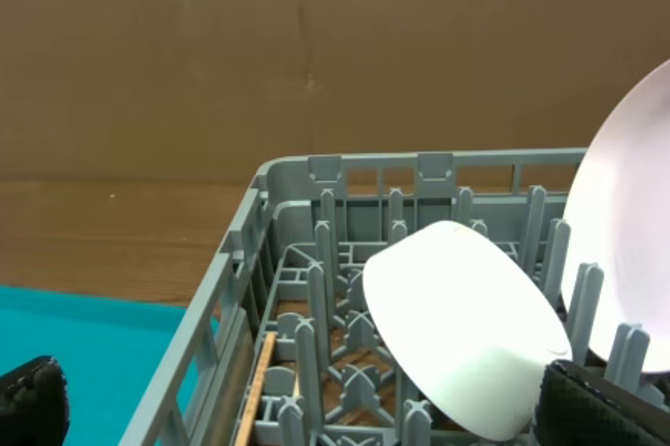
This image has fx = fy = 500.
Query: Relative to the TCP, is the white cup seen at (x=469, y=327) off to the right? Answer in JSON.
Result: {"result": true}
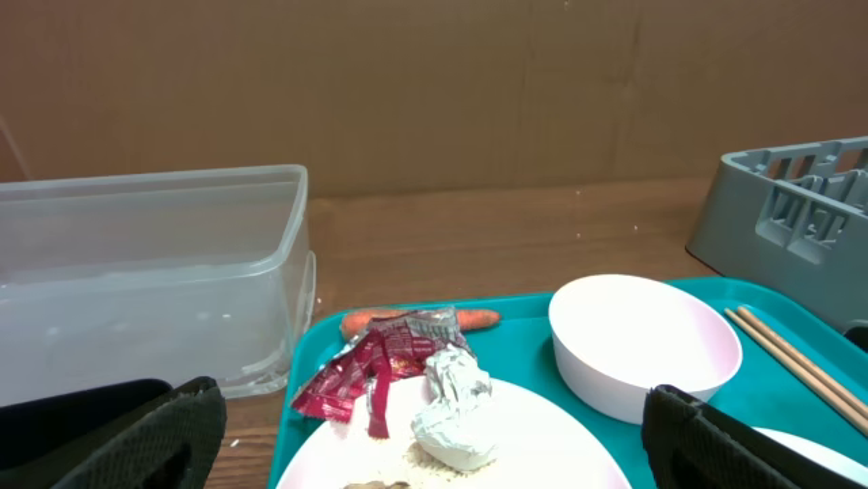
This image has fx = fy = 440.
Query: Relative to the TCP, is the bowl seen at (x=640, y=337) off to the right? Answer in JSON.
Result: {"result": true}
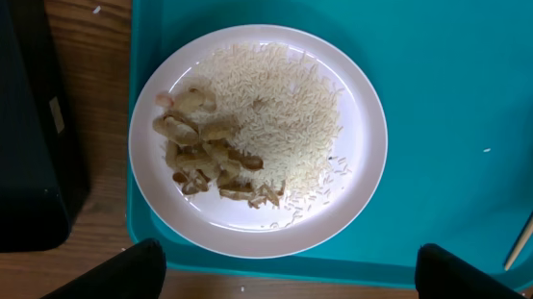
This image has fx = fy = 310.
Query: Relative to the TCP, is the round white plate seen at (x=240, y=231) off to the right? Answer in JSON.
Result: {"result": false}
